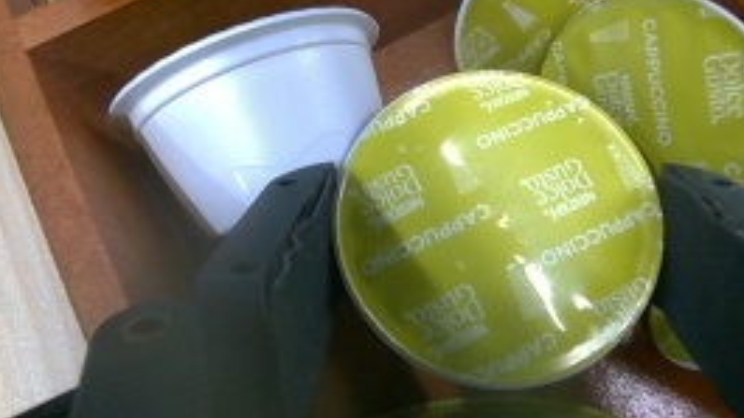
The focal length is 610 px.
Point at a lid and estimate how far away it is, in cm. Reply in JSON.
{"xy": [498, 217], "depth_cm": 8.2}
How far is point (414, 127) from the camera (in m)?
0.09
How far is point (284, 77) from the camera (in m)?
0.10
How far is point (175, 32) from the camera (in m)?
0.11
